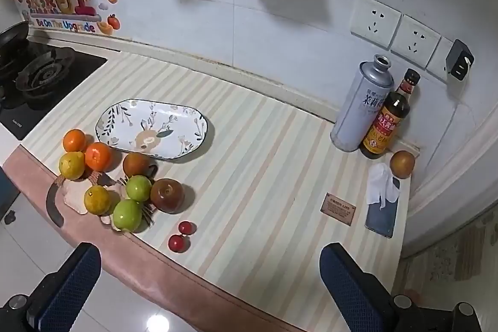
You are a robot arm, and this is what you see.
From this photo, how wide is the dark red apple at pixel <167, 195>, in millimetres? 65 millimetres.
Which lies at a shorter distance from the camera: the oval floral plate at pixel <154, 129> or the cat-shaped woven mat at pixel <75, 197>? The cat-shaped woven mat.
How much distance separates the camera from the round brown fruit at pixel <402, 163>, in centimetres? 50.3 centimetres.
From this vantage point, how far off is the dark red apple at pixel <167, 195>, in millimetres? 480 millimetres.
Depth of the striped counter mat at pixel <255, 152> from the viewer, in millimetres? 589 millimetres.
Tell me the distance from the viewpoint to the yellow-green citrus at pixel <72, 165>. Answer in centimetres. 52.4 centimetres.
